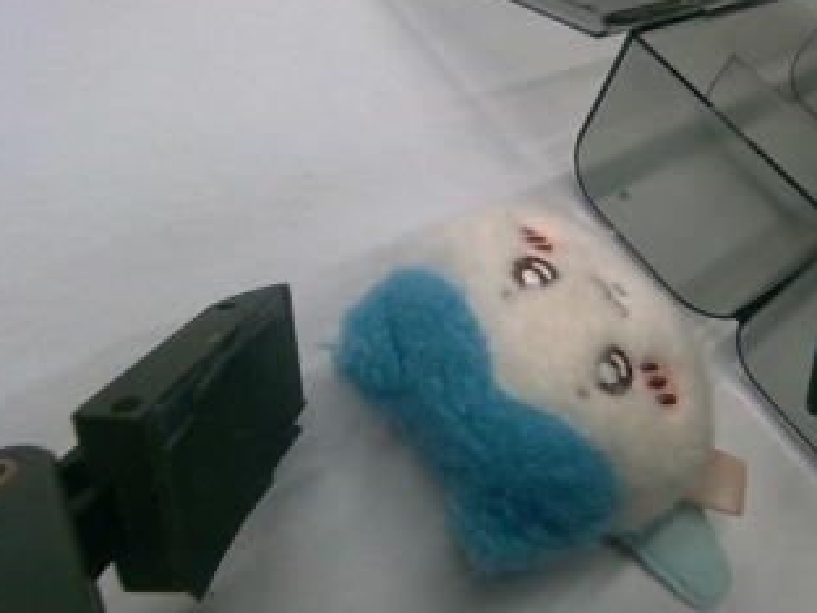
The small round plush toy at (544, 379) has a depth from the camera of 0.084 metres.
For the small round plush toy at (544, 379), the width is 0.051 metres.
